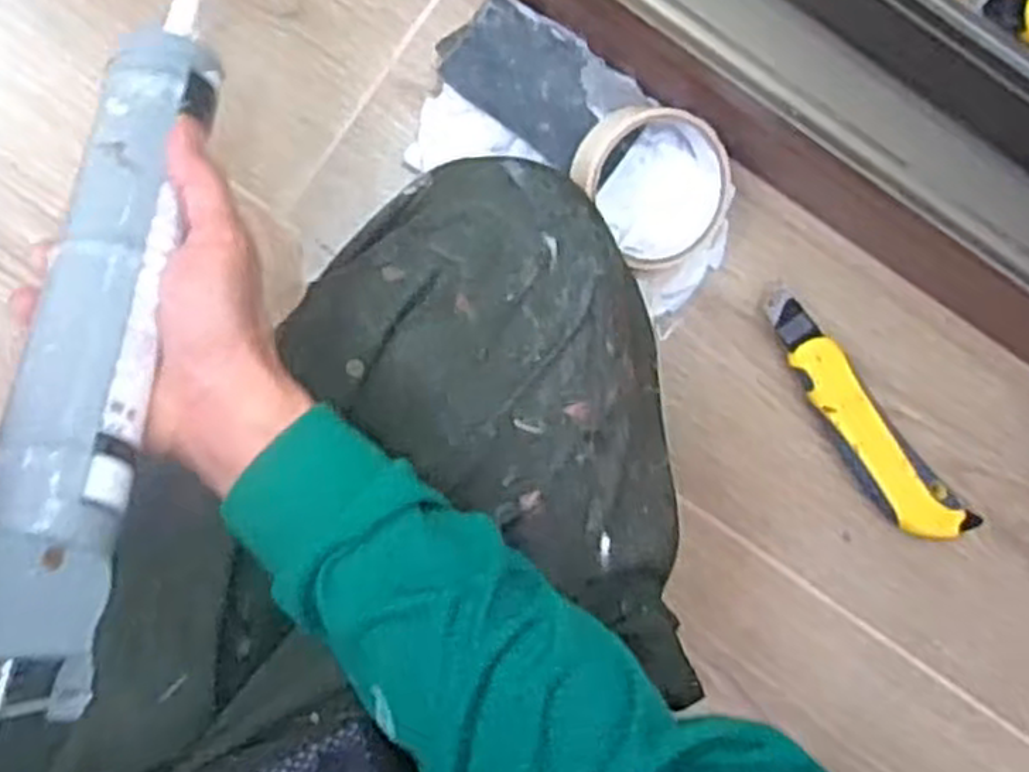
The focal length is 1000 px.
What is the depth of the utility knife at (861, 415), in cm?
57.8
